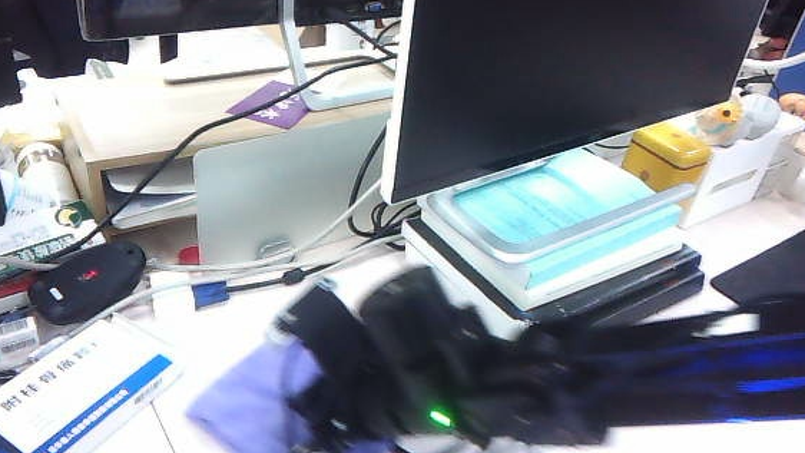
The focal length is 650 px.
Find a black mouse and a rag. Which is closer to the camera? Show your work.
Black mouse: at (86, 280), depth ~ 64.5 cm
Rag: at (244, 409), depth ~ 57.7 cm
Depths: 57.7 < 64.5
Closer: rag
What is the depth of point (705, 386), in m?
0.328
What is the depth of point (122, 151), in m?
0.680
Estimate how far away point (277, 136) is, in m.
0.679
